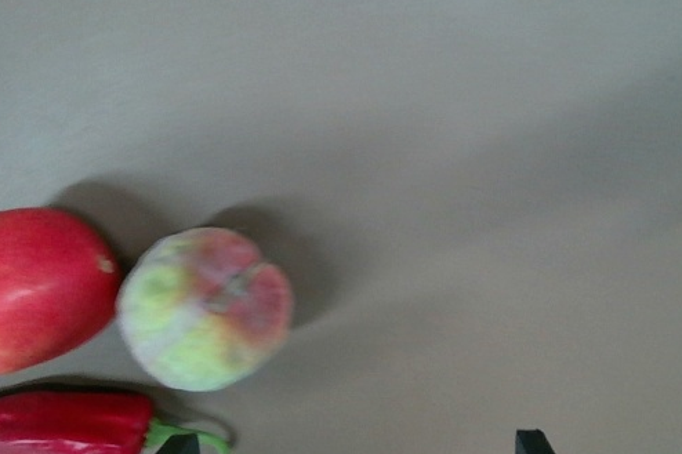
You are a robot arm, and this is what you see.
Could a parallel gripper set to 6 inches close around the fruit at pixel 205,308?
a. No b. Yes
b

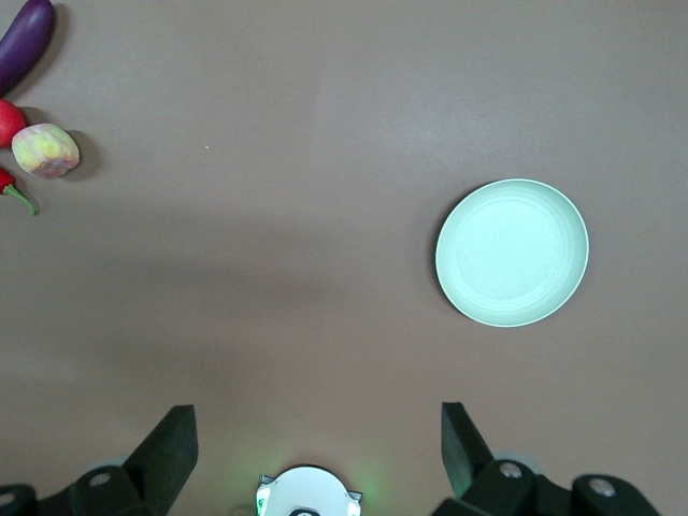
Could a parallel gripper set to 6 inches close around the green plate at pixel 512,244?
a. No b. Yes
a

